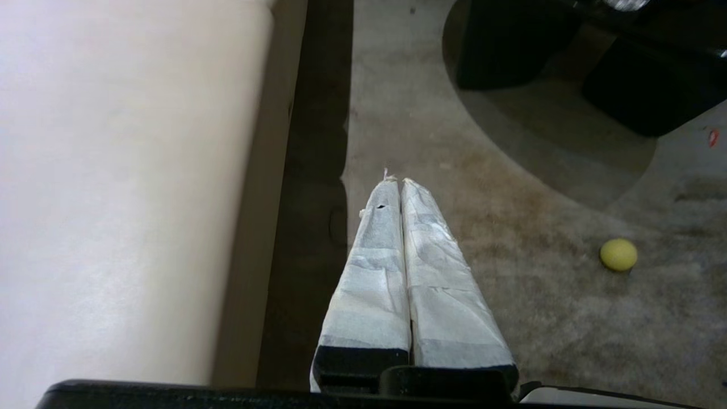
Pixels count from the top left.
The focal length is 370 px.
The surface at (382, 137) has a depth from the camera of 36 inches.
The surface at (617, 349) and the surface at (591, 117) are 24 inches apart.
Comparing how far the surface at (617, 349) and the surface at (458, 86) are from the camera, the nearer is the surface at (617, 349).
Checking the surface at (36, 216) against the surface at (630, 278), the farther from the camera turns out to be the surface at (630, 278).
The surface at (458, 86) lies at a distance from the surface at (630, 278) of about 25 inches.
